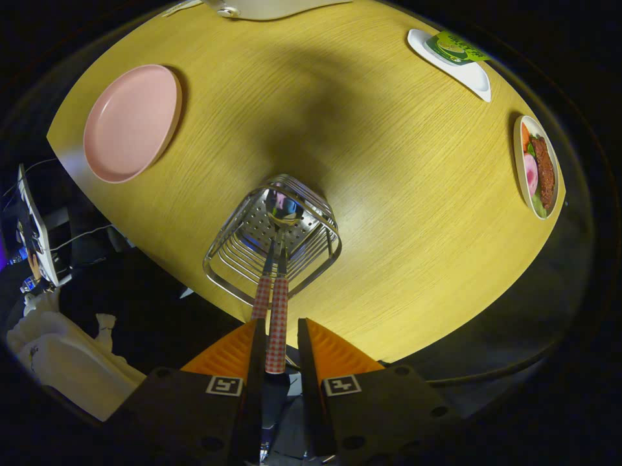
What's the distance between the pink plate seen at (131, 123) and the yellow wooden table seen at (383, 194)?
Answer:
roughly 33.9 centimeters
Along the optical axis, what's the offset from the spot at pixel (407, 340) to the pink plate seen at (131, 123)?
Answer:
roughly -15.7 centimeters
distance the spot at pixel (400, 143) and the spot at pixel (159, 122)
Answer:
roughly 27.5 centimeters
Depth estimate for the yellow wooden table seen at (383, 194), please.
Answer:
roughly 21.4 centimeters
